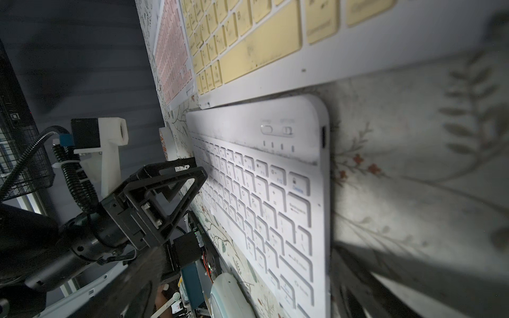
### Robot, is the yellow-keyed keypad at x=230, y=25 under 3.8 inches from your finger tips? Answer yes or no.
no

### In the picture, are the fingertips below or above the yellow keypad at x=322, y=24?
below

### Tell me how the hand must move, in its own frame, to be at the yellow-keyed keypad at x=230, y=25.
0.5 inches to the left, 4.2 inches up, 3.1 inches forward

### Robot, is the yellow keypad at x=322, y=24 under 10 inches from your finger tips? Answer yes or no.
yes

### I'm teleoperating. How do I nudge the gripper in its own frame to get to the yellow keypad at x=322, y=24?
1.1 inches to the right, 3.9 inches up, 0.7 inches forward

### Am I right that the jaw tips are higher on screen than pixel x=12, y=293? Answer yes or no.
yes

